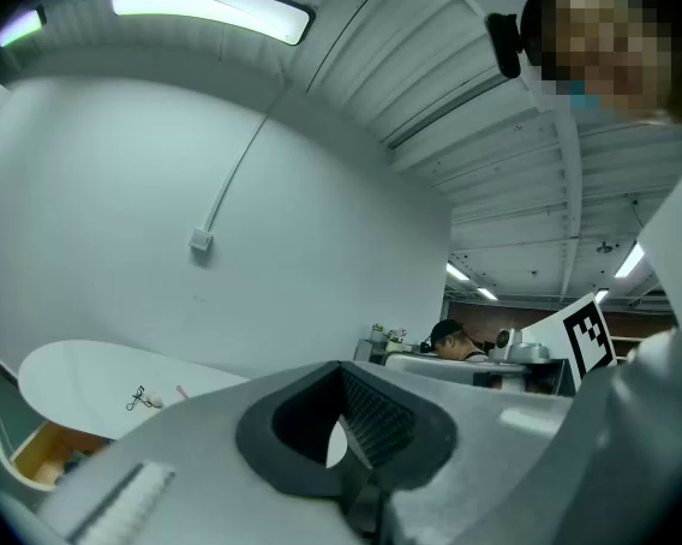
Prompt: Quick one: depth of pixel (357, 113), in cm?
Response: 111.6

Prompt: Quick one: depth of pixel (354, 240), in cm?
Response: 116.5

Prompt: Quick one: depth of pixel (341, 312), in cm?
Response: 111.0

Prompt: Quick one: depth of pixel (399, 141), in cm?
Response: 126.4

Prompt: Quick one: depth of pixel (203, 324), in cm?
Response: 72.1

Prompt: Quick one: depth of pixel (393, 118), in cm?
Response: 108.1

